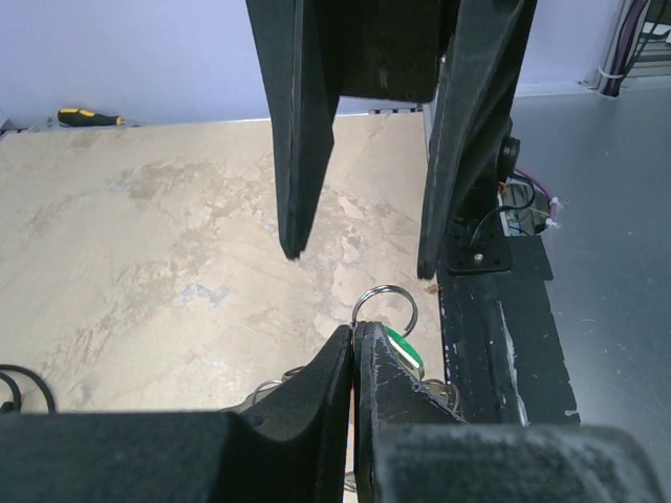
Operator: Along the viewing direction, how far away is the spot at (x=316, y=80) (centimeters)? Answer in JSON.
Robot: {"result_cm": 14.4}
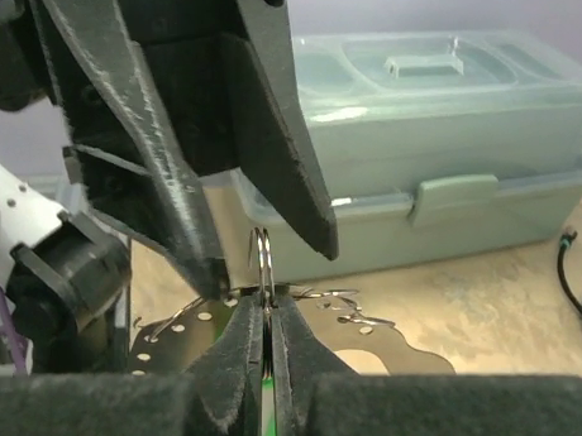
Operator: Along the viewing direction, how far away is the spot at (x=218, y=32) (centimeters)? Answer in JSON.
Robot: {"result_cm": 17.9}
